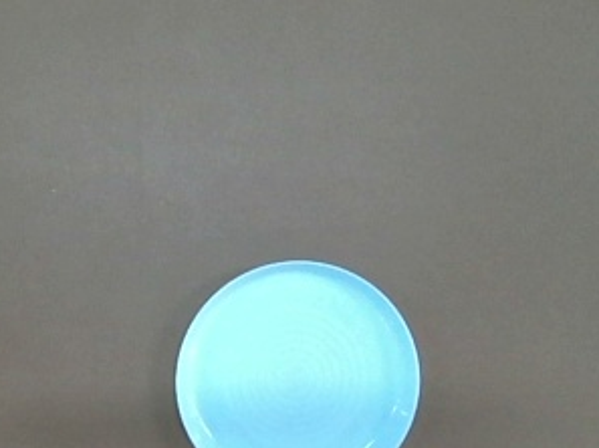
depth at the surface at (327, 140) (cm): 61.5
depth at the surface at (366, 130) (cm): 61.8
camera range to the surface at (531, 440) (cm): 62.4
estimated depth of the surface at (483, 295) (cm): 62.4
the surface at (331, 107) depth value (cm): 61.6
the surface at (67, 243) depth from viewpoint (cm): 58.9
